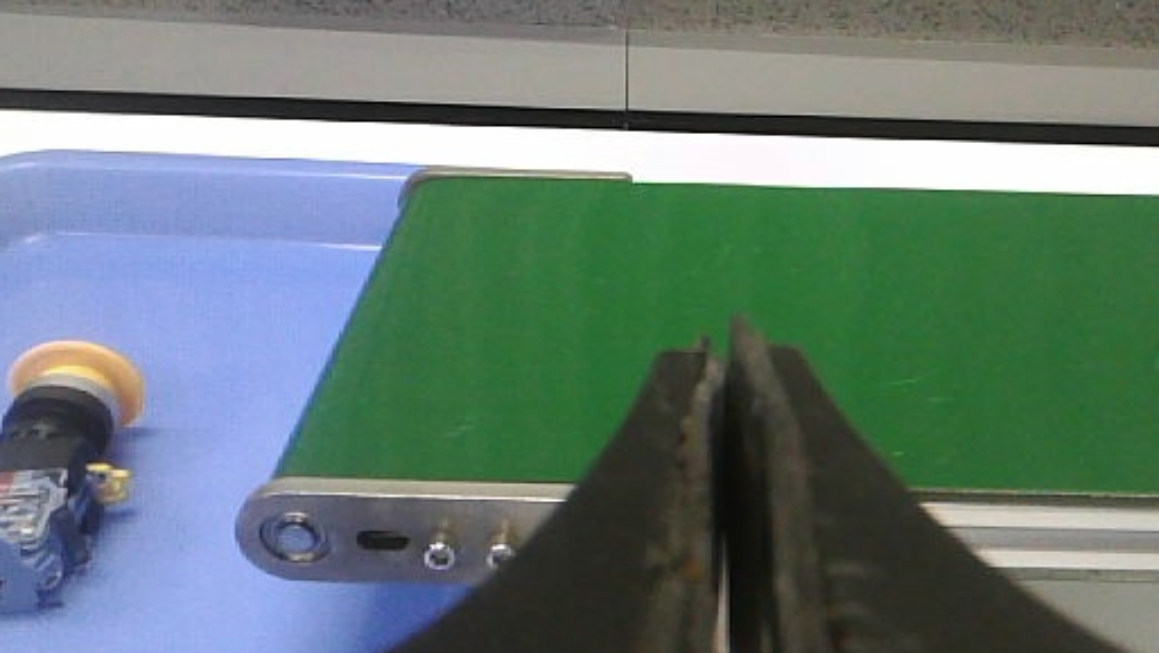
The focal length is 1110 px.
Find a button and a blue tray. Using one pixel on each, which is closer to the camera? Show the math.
Button: at (50, 450), depth ~ 31.7 cm
Blue tray: at (199, 288), depth ~ 44.6 cm
Depths: 31.7 < 44.6
Closer to the camera: button
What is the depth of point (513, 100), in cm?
60.3
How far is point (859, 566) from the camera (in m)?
0.074
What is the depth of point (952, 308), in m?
0.336
